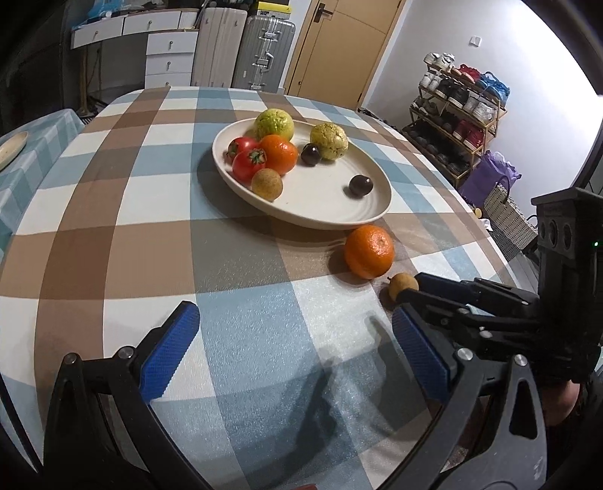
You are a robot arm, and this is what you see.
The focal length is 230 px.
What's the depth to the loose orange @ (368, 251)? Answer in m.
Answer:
Roughly 0.159 m from the viewpoint.
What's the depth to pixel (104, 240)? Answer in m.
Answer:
Roughly 0.131 m from the viewpoint.
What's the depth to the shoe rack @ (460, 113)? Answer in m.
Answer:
Roughly 1.168 m from the viewpoint.
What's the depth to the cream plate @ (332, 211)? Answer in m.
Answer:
Roughly 0.218 m from the viewpoint.
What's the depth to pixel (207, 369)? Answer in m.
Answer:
Roughly 0.105 m from the viewpoint.
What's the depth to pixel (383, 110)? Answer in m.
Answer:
Roughly 2.075 m from the viewpoint.
